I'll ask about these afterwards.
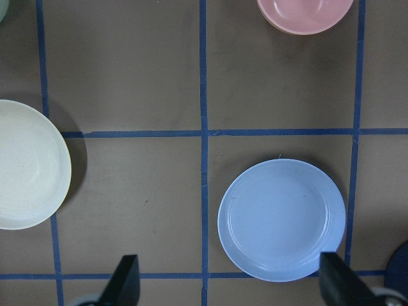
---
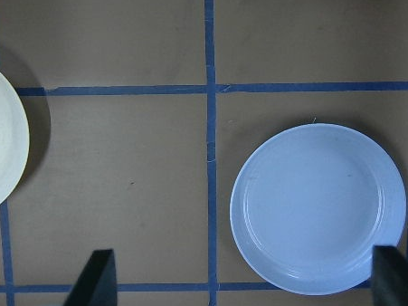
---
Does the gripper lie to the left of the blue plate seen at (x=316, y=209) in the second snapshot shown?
Yes.
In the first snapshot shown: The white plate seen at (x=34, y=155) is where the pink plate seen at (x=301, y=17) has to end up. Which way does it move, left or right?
Left.
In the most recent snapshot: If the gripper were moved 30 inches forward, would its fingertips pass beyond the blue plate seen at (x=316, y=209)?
Yes.
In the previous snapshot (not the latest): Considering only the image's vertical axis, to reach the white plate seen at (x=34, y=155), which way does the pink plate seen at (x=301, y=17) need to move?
Down.
